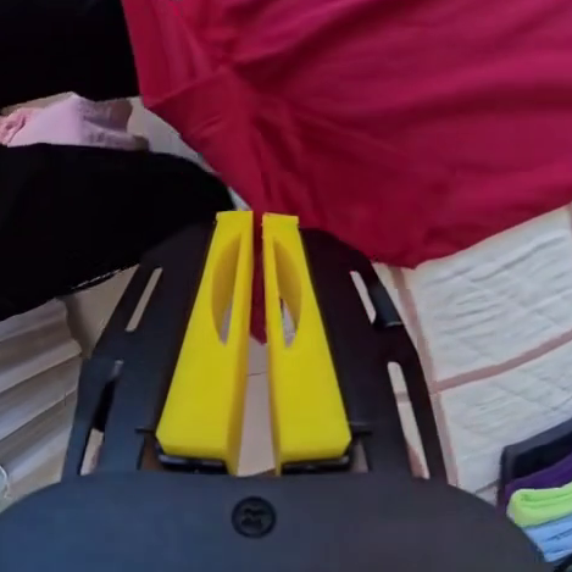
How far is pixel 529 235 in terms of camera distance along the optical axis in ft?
1.034

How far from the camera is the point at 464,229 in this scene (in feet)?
1.041

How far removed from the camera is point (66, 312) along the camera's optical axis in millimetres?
1425

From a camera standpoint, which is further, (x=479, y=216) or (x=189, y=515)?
(x=479, y=216)

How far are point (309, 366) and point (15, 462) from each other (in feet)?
4.998

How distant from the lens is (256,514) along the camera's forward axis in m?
0.050

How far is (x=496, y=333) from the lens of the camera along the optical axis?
1.145 ft

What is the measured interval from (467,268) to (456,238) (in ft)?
0.130

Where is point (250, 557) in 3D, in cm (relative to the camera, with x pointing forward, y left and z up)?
(4.3, 0.5, -4.2)

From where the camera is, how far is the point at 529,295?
0.331 m

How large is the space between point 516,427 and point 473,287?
8.37 inches

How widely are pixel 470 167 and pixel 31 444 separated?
1.625 m

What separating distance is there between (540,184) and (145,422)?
1.264ft

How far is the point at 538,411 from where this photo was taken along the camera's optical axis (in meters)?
0.363

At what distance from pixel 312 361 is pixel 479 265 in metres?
0.331

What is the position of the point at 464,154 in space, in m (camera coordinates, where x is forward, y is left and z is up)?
(0.290, -0.175, 0.124)

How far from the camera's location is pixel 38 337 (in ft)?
4.048

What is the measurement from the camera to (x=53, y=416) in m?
1.208

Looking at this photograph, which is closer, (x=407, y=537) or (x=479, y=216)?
(x=407, y=537)

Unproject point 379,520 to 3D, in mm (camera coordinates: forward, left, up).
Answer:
(48, -16, -38)

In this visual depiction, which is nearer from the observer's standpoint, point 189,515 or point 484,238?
point 189,515
